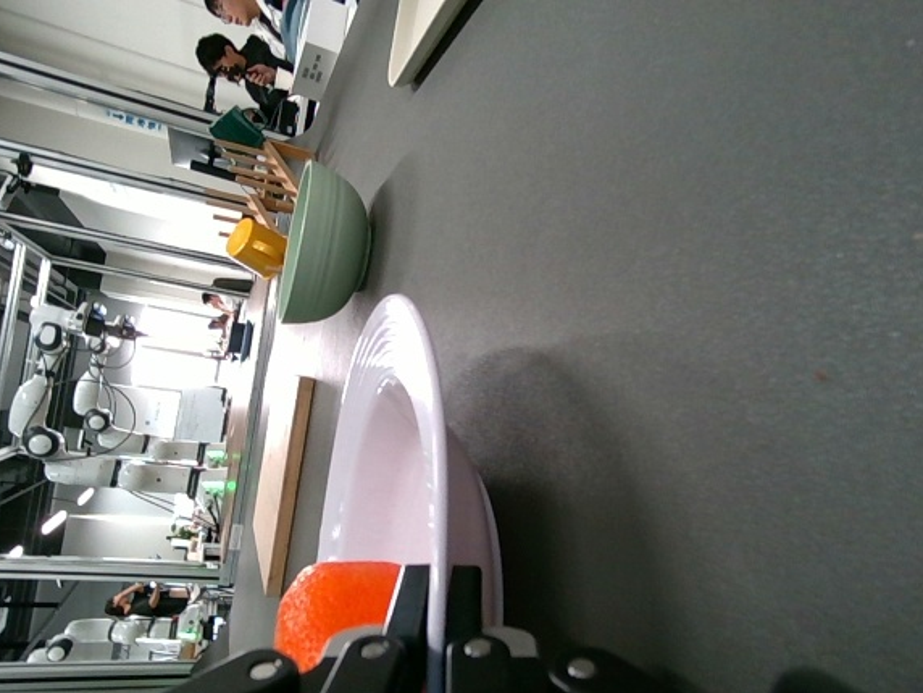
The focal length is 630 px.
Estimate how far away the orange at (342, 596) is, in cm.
19.5
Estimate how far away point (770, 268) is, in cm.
12.1
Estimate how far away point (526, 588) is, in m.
0.188
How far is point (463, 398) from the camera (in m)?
0.262
